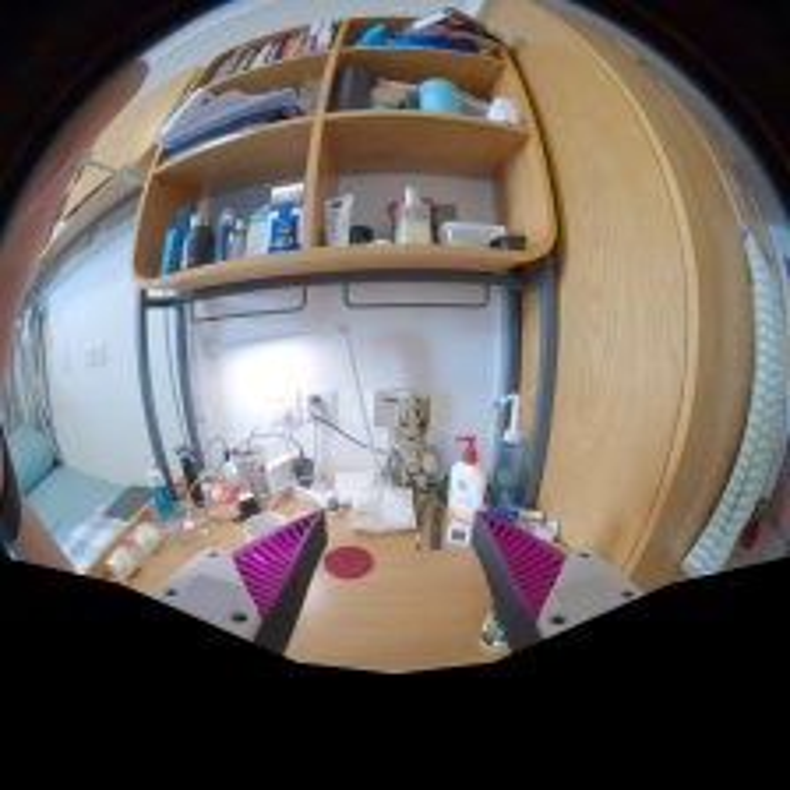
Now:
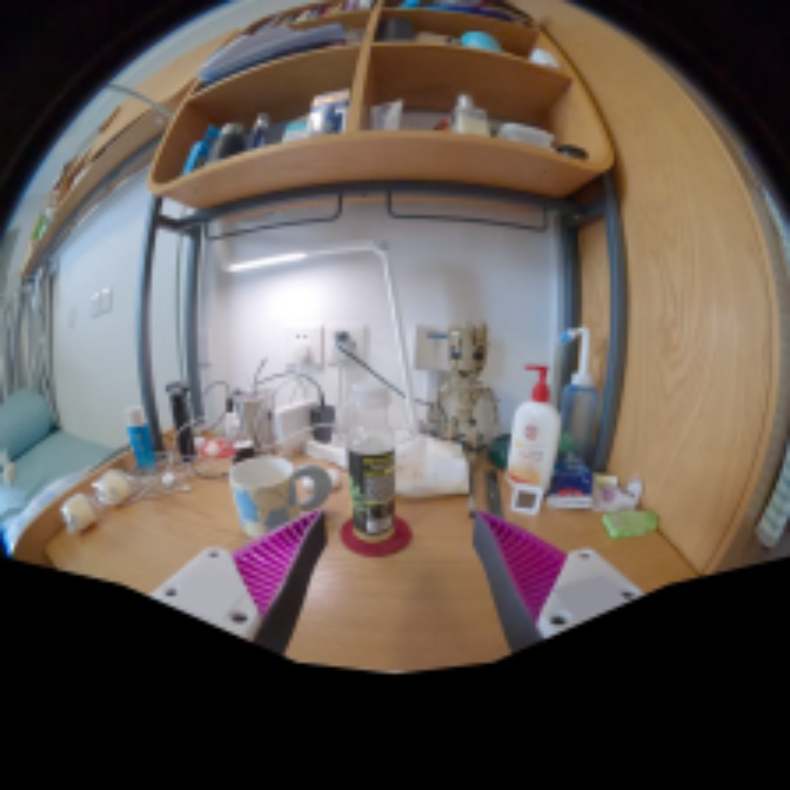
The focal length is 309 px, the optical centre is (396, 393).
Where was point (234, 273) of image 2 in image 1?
[218, 341]
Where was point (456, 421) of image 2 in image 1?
[408, 472]
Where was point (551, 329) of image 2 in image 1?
[494, 382]
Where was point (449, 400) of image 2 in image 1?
[402, 455]
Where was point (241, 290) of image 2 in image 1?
[226, 356]
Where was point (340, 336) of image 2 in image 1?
[313, 400]
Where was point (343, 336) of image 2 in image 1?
[316, 400]
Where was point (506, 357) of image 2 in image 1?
[453, 409]
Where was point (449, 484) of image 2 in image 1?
[401, 523]
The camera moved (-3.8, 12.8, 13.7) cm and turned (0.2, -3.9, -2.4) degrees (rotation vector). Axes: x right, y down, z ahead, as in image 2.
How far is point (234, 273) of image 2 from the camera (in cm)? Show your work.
In image 1: (218, 341)
Lens distortion: too large to triangulate
Depth ≈ 61.9 cm
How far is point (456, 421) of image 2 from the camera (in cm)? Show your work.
In image 1: (408, 472)
Lens distortion: small
With the camera's turn undone = (408, 472) rotated by (-0.2, 3.9, 2.4) degrees = (426, 474)
Shift in y = 474 − 421 = 53 px
Pixels from centre = 474 − 393 = 81 px
Depth = (focal length × move down − pixels from centre × move ahead) ÷ shift = (309 × 12.8 − 81 × 13.7) ÷ 53 = (3955.2 − 1109.7) ÷ 53 = 2845.5 ÷ 53 = 53.7 cm
